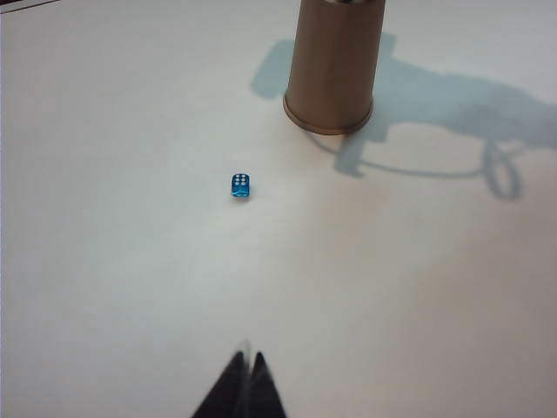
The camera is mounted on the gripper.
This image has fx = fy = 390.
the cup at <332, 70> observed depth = 264 millimeters
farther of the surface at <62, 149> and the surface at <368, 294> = The surface at <62, 149>
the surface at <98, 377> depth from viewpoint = 200 millimeters
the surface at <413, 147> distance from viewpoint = 299 millimeters
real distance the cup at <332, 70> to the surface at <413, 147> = 87 millimeters
